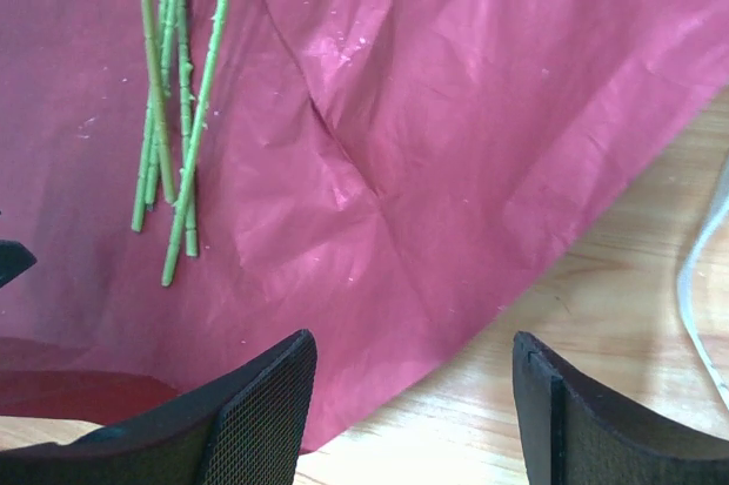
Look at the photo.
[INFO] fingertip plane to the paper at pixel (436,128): 8.8 cm
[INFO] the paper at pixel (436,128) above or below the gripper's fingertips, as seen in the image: above
